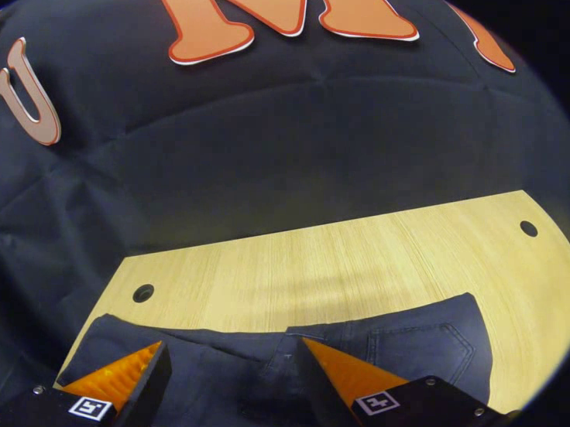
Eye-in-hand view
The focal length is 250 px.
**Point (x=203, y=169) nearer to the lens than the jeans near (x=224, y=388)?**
No.

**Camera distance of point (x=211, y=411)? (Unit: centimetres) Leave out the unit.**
17.0

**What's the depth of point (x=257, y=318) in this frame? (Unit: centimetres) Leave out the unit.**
32.6

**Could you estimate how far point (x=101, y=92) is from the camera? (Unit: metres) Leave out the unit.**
0.267

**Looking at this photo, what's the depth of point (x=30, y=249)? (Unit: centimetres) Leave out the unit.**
36.6

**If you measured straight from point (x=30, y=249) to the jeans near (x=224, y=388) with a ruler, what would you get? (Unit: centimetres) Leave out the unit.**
60.7

